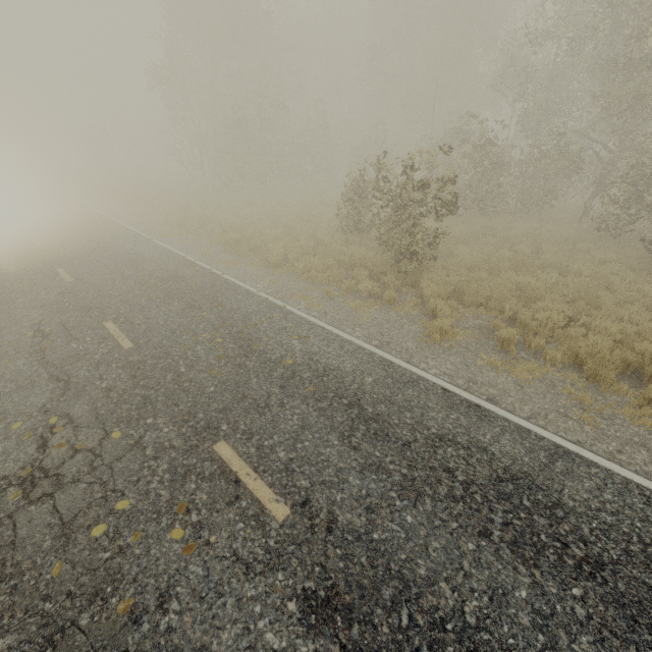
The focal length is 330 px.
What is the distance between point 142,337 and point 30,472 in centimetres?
323

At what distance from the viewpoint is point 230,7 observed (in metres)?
23.0

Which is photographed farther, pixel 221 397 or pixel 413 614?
pixel 221 397

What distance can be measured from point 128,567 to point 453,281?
395 inches

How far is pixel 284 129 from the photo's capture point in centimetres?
2877

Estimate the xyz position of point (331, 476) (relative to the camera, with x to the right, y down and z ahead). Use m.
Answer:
(0.07, 1.96, 4.26)

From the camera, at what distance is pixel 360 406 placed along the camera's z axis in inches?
212

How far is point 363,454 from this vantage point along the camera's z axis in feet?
14.9

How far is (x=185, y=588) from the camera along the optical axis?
10.6 feet

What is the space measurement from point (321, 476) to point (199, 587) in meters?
1.70

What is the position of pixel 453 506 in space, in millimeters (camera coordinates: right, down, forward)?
(1543, 2182, 3934)

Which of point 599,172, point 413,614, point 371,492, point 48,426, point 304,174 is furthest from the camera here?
point 304,174

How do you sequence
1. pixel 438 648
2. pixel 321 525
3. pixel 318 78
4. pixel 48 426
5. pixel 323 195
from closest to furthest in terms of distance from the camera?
pixel 438 648 < pixel 321 525 < pixel 48 426 < pixel 323 195 < pixel 318 78

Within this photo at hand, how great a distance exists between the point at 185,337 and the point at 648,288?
12614 mm

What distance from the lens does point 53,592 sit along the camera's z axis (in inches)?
127

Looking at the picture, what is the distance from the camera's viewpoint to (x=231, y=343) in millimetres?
6938

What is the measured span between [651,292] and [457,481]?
953 cm

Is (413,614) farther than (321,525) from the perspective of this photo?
No

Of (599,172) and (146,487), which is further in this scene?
(599,172)

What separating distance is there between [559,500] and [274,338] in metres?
5.44

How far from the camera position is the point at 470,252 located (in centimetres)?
1305

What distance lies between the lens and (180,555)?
3467 millimetres
